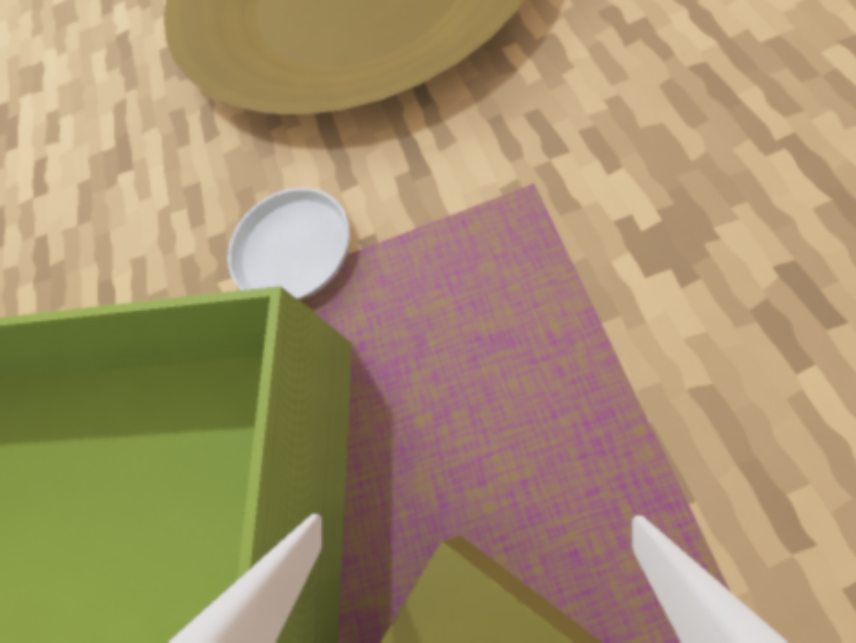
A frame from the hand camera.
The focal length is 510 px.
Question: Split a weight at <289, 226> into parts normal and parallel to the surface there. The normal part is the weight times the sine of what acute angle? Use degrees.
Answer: Around 90°

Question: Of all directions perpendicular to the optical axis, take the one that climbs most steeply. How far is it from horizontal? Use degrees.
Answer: Around 24°

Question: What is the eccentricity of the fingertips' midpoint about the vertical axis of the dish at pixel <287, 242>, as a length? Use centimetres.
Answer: Around 16.4 centimeters

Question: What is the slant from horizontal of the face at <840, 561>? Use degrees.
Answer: Around 0°

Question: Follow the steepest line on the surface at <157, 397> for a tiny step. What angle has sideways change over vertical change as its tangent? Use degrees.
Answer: Around 90°

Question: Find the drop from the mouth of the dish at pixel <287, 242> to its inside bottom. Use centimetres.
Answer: Around 0.7 centimeters

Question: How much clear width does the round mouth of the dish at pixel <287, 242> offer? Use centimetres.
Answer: Around 6.2 centimeters

